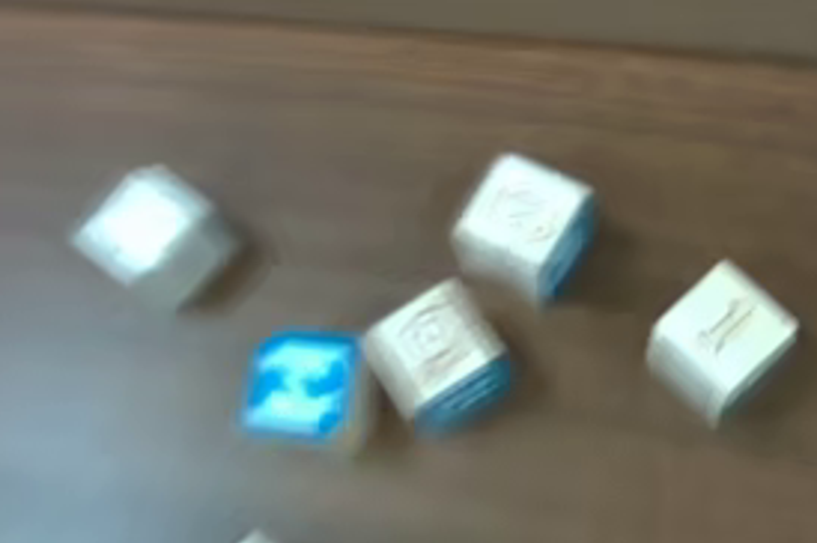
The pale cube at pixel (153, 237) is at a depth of 12.5 inches.
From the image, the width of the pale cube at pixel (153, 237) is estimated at 1.6 inches.
